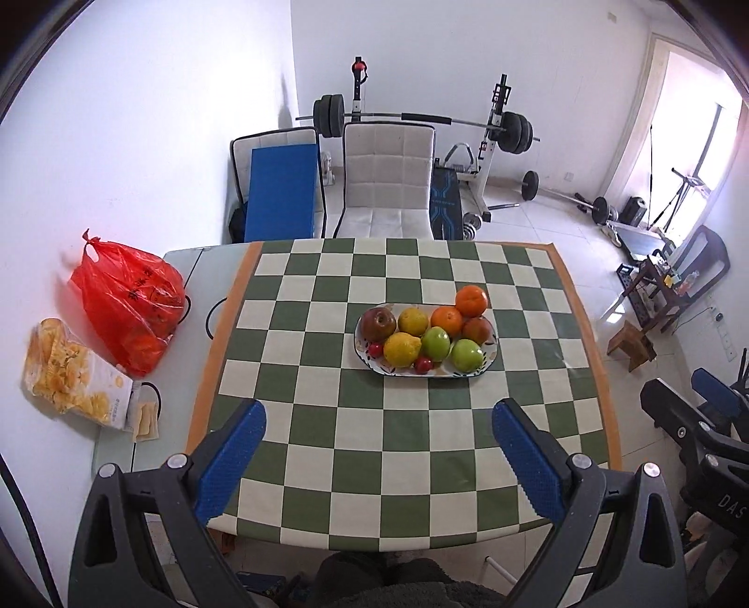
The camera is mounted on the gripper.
If the oval patterned plate at pixel x=489, y=360 were dragged vertically to the bottom of the photo, would the bottom-right quarter contain it? yes
Sliding the oval patterned plate at pixel x=489, y=360 straight sideways out of the frame, which way is the longer trip, left or right? left
